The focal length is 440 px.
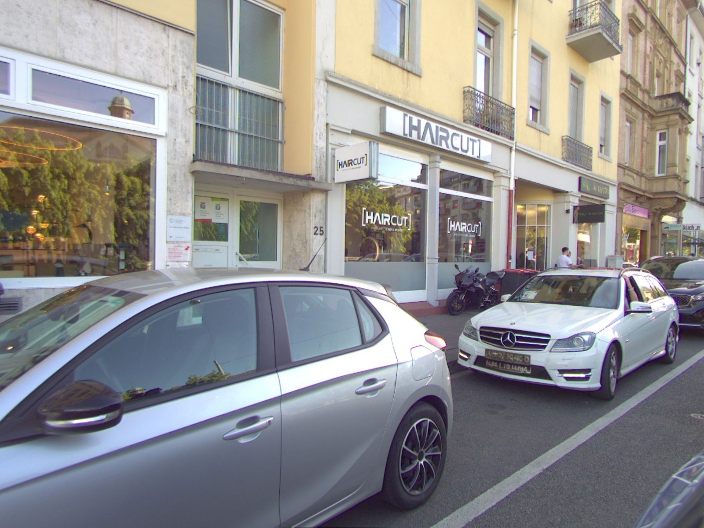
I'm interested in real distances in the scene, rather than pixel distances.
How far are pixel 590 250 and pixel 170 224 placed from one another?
17.5 meters

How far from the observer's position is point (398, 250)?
53.6 ft

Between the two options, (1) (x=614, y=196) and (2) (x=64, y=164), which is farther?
(1) (x=614, y=196)

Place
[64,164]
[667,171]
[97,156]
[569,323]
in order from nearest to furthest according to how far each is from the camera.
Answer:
1. [569,323]
2. [97,156]
3. [64,164]
4. [667,171]

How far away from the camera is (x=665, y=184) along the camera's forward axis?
70.4 ft

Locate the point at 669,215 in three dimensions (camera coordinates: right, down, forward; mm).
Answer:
(16920, -2498, 23987)

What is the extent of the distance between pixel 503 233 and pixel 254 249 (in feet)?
23.0

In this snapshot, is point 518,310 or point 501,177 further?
point 501,177

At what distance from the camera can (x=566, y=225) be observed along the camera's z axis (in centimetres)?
1556

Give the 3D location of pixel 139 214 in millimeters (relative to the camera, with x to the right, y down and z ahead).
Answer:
(-3479, -779, 7003)

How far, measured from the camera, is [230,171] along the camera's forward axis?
20.9 feet

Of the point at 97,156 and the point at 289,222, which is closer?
the point at 289,222

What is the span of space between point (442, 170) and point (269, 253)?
20.0 ft

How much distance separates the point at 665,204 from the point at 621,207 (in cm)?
490

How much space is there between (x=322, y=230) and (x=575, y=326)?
14.3ft

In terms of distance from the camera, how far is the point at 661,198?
21.6 metres

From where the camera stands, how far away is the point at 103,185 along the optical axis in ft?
28.6

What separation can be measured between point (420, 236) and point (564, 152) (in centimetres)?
763

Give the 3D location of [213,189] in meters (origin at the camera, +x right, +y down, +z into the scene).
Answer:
(-2.36, -1.21, 7.31)

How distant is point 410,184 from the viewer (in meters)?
9.71

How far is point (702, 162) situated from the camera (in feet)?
98.0

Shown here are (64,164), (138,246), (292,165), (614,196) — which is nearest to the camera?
(138,246)

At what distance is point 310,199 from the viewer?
770 centimetres
